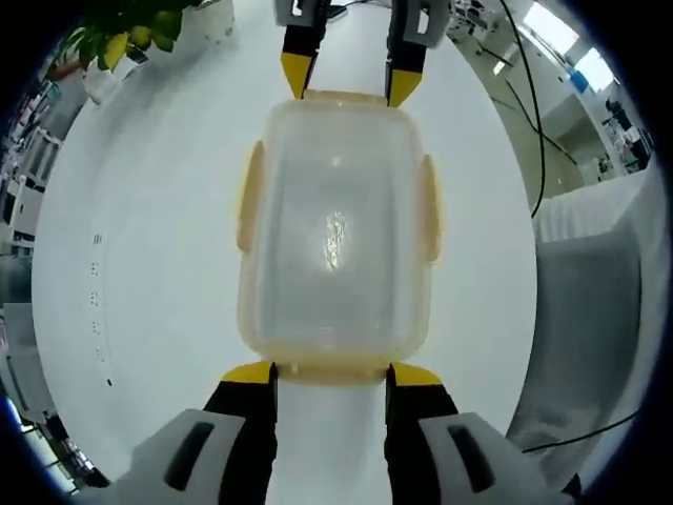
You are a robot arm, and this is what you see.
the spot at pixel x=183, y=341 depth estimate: 17.4 centimeters.
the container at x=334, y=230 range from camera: 15.5 centimeters.
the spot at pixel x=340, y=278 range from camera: 15.1 centimeters.
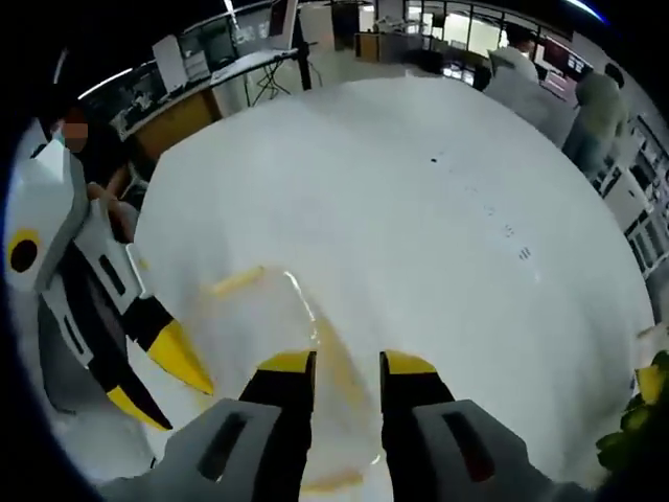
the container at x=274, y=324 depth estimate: 21.6 centimeters.
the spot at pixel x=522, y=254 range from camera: 23.4 centimeters.
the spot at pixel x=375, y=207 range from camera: 28.3 centimeters.
